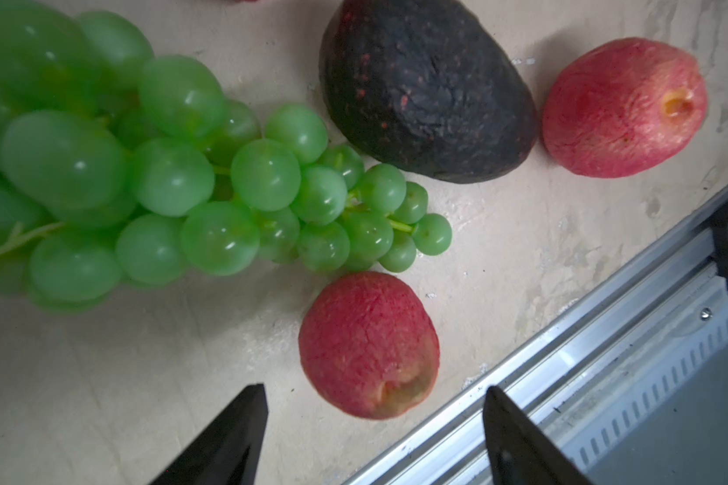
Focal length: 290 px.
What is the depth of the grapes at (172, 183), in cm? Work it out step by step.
Physical size ≈ 1.8 cm
Endpoints: (170, 216), (176, 139)
Size in pixels = sqrt((176 - 170)^2 + (216 - 139)^2) = 77 px
Distance = focal length * physical size / size in pixels = 290 * 1.8 / 77 = 6.8 cm
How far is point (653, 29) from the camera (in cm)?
17.2
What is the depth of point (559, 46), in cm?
15.6
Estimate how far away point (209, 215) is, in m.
0.074
